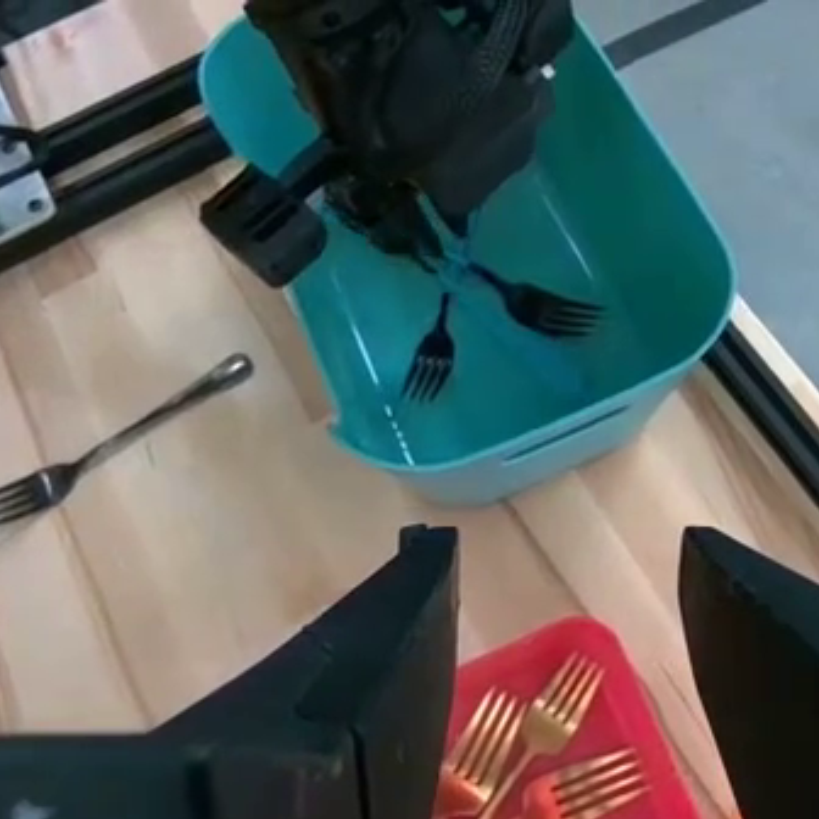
**Question:** how should the end effector move to reach the teal bin seen at (595, 230), relative to itself
Use a full sentence.
**Answer:** Getting the fingertips onto the teal bin seen at (595, 230) requires moving 36 millimetres to the right, 4 millimetres up and 367 millimetres forward.

**Question:** Hey, is the dark fork seen at (42, 488) within 200 millimetres of your fingertips right now? Reply YES or NO.
**Answer:** NO

